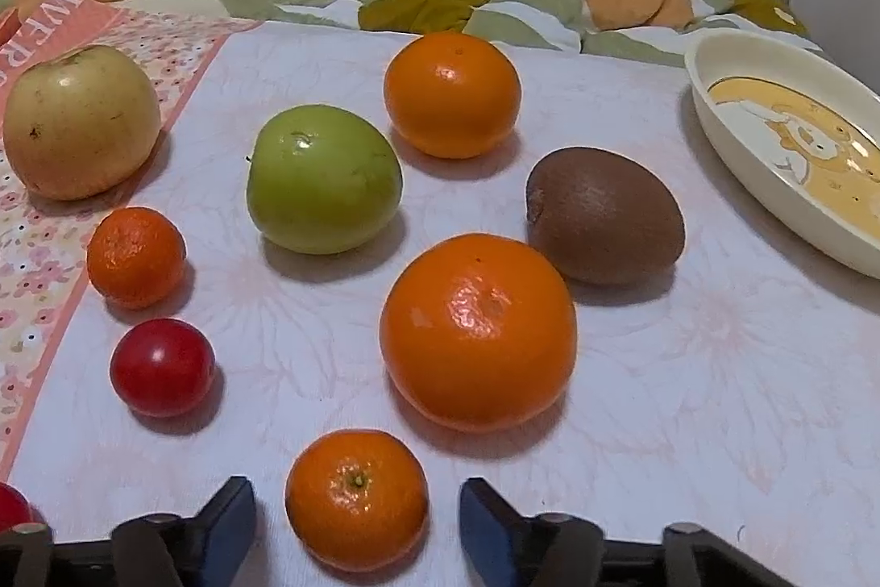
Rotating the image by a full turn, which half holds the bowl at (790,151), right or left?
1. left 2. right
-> 2
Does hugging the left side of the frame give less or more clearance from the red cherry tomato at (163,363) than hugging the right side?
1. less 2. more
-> 1
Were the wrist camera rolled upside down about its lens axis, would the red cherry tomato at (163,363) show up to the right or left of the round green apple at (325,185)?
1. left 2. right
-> 2
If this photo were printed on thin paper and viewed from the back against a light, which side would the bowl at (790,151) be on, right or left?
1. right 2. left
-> 2
